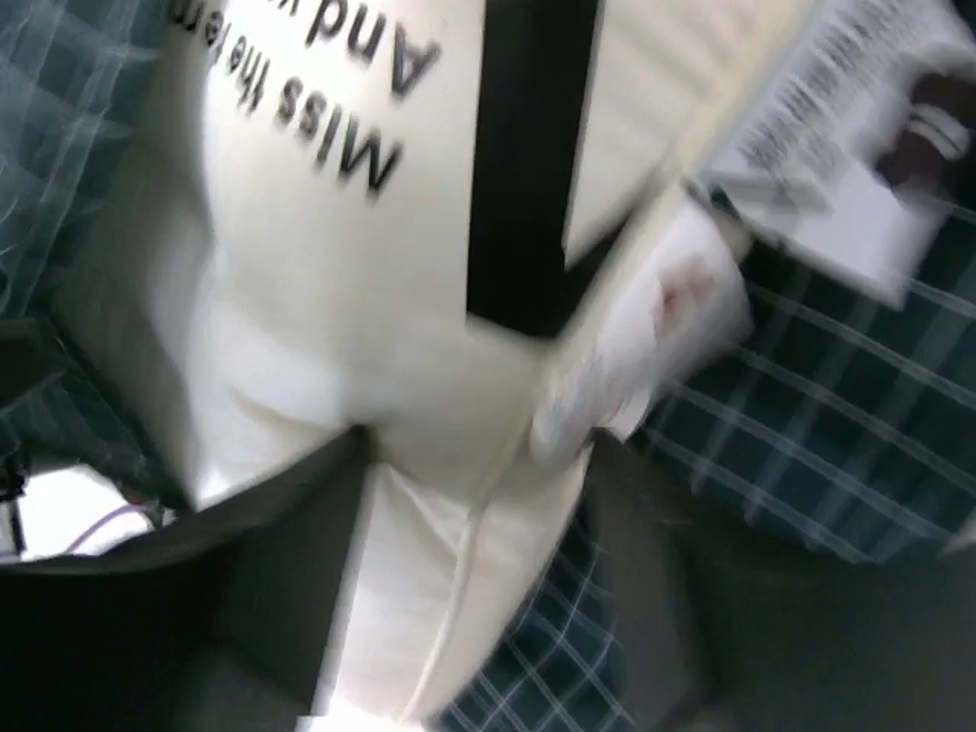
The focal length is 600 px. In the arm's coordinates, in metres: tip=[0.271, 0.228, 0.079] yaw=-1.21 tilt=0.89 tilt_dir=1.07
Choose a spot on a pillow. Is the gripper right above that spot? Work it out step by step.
Pillow: pixel (351, 290)
Where the gripper would land: (473, 440)
Offset right in the picture ≈ -0.010 m
Offset up in the picture ≈ 0.038 m
Picture right, in the arm's axes = (cos(yaw), sin(yaw)) = (cos(-1.21), sin(-1.21)) = (0.353, -0.936)
Picture up, in the arm's axes = (-sin(yaw), cos(yaw)) = (0.936, 0.353)
Move = offset right × picture right + offset up × picture up = -0.010 × (0.353, -0.936) + 0.038 × (0.936, 0.353) = (0.032, 0.023) m
Goal = tip + move = (0.271, 0.228) + (0.032, 0.023) = (0.303, 0.251) m
Length of the move = √(0.032² + 0.023²) = 0.039 m
Lined up (within 0.02 m)? 0.039 ≥ 0.02, so no
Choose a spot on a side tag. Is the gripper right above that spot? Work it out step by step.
Side tag: pixel (641, 330)
Where the gripper would land: (473, 440)
Offset right in the picture ≈ 0.045 m
Offset up in the picture ≈ 0.033 m
Picture right, in the arm's axes = (cos(yaw), sin(yaw)) = (cos(-1.21), sin(-1.21)) = (0.353, -0.936)
Picture up, in the arm's axes = (-sin(yaw), cos(yaw)) = (0.936, 0.353)
Move = offset right × picture right + offset up × picture up = 0.045 × (0.353, -0.936) + 0.033 × (0.936, 0.353) = (0.047, -0.030) m
Goal = tip + move = (0.271, 0.228) + (0.047, -0.030) = (0.318, 0.198) m
Length of the move = √(0.047² + (-0.030)²) = 0.056 m
Lined up (within 0.02 m)? 0.056 ≥ 0.02, so no
